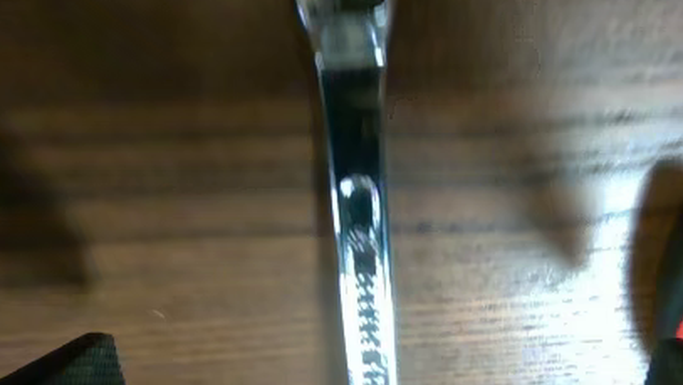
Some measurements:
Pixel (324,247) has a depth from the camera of 10.7 cm.
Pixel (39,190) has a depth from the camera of 10.3 cm.
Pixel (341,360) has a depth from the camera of 12.0 cm.
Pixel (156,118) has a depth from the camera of 9.6 cm.
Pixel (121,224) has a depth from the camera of 10.6 cm.
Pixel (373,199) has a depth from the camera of 9.8 cm.
